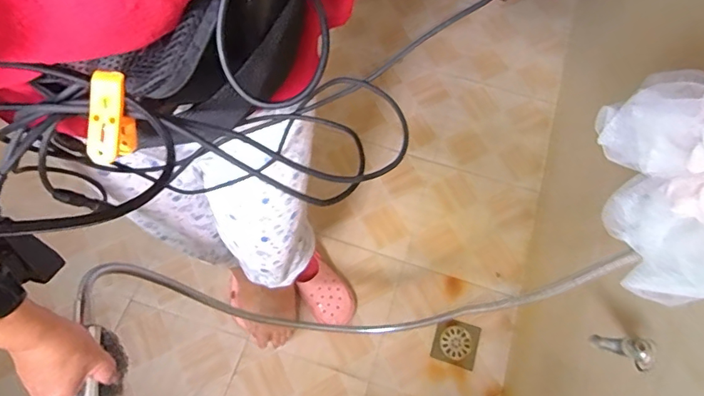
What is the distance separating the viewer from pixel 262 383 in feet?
3.500

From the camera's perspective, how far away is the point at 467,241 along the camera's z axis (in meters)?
1.217

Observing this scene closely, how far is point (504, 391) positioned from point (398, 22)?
44.41 inches

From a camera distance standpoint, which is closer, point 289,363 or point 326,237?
point 289,363

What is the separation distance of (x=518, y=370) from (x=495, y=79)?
2.688 ft

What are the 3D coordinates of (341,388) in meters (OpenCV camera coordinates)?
(-0.022, 0.428, 1.071)

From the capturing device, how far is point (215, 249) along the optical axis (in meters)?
0.788

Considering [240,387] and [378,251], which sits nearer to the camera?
[240,387]

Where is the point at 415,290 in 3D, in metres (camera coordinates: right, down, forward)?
(0.156, 0.226, 1.160)

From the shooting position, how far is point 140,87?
0.975 ft

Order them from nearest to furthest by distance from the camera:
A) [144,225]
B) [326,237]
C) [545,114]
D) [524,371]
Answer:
[144,225] < [524,371] < [326,237] < [545,114]

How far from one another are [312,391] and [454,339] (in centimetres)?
34.8

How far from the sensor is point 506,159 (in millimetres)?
1287

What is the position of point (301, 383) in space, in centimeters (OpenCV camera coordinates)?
(-11.4, 41.9, 107.3)

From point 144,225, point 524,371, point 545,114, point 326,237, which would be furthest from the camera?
point 545,114

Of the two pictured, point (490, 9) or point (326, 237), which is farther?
point (490, 9)

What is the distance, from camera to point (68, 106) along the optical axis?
0.307m

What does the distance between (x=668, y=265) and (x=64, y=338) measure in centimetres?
53.9

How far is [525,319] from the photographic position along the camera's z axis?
1.100m

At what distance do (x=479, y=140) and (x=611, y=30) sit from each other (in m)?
0.435

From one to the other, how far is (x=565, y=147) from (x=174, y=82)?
1301 millimetres

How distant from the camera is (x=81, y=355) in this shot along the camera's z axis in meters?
0.476

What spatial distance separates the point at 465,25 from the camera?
146.6 cm
